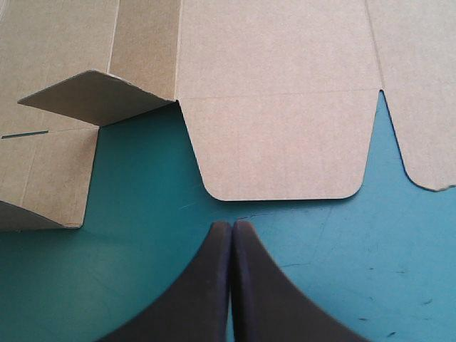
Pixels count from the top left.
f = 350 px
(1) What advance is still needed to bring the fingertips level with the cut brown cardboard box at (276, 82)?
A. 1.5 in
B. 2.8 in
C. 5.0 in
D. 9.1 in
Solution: D.
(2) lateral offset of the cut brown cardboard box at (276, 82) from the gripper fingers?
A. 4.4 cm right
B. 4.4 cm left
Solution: A.
